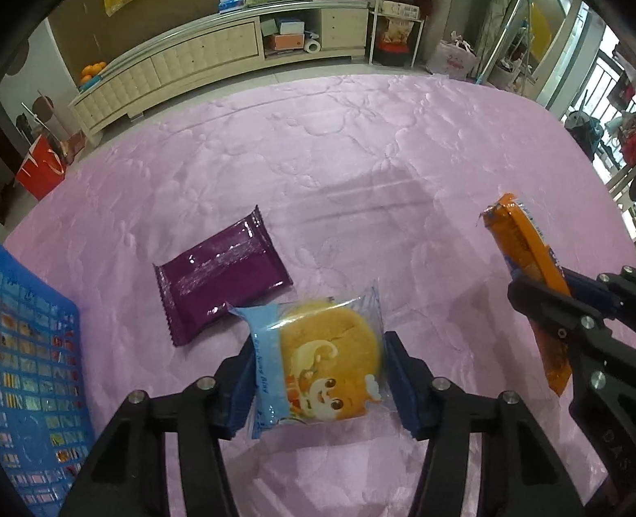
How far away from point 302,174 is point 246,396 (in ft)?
0.48

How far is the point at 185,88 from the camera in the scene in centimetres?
97.0

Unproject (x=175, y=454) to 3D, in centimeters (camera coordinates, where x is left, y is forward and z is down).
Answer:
(8.6, 9.5, 11.5)

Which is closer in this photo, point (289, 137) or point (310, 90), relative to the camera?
point (289, 137)

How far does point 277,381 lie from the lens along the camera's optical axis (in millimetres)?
91

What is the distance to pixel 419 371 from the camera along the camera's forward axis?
0.262ft

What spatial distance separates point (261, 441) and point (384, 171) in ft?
0.63

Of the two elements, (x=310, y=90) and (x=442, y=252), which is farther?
(x=310, y=90)

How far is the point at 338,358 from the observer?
0.10m

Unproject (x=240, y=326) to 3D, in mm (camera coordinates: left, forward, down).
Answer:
(43, 129, 37)

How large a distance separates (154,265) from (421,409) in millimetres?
171

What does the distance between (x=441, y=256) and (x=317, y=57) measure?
1.45 meters

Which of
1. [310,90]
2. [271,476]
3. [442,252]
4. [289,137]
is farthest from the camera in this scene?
[310,90]

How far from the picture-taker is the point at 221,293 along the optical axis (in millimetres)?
131

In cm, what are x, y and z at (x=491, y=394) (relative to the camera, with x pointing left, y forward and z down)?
(-10.6, 10.8, 8.2)

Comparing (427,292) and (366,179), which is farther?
(366,179)

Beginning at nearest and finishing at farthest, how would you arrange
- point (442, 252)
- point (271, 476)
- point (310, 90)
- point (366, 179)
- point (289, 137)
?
point (271, 476)
point (442, 252)
point (366, 179)
point (289, 137)
point (310, 90)

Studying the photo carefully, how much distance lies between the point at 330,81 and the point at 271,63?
119.4cm

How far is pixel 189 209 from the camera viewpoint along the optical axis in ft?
0.53

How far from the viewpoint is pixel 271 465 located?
3.83 inches

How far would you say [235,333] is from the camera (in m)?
0.13

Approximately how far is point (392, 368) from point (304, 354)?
0.04 m

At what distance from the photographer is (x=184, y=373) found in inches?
4.62
